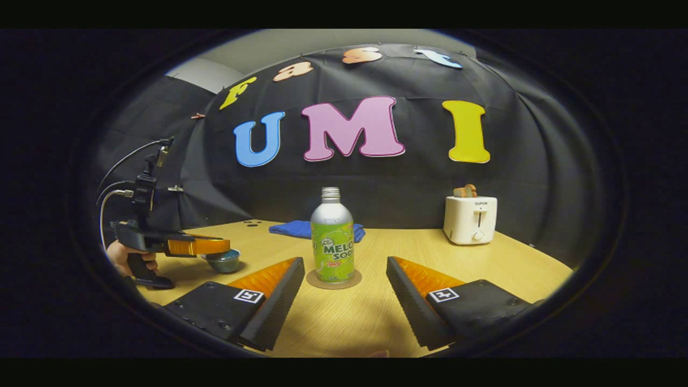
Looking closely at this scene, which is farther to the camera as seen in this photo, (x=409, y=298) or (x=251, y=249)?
(x=251, y=249)

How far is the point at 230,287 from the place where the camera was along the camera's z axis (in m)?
0.067

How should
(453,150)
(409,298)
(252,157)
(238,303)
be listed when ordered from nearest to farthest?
(238,303) < (409,298) < (453,150) < (252,157)

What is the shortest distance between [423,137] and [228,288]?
629 millimetres

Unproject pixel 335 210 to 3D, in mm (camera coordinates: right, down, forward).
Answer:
(-13, 6, 238)

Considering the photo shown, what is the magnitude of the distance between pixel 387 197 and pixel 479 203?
0.332m

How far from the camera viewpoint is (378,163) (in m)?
0.541

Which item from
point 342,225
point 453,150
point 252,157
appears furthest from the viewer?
point 252,157

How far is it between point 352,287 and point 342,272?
3.4cm

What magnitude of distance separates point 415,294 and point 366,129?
1.871 ft

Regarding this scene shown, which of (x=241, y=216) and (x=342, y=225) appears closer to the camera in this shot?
(x=342, y=225)

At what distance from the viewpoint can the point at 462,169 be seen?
17.98 inches

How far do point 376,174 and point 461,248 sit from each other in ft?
1.293

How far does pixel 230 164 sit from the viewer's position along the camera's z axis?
25.95 inches

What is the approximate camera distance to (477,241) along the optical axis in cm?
32.3

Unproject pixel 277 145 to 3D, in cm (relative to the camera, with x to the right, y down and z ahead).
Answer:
(-27.9, -29.0, 59.2)

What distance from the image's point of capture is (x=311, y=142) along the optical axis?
1.863 ft

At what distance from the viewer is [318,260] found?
243mm

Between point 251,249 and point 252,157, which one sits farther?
point 252,157

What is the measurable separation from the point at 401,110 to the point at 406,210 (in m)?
0.426

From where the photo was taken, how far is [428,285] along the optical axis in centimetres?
8.6

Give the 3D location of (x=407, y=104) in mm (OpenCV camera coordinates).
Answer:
(233, -426, 439)

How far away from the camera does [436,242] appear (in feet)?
1.329
